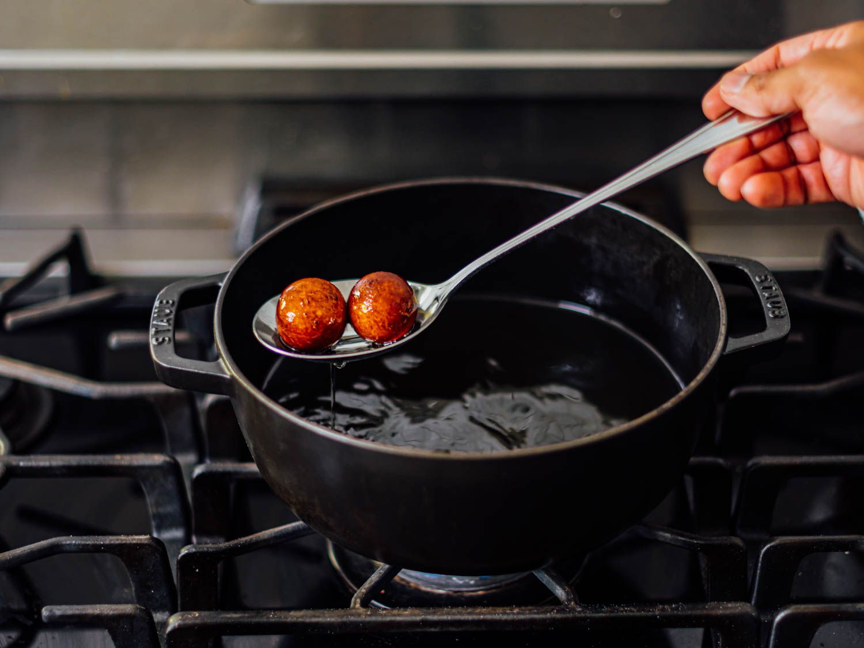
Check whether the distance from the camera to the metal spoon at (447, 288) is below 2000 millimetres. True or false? true
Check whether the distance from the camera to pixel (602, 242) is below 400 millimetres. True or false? false
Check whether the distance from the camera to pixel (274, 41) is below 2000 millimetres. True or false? true
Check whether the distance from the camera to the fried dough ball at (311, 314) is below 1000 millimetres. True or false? true
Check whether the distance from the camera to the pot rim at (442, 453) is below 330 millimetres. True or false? false
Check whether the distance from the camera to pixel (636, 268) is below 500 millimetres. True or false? false
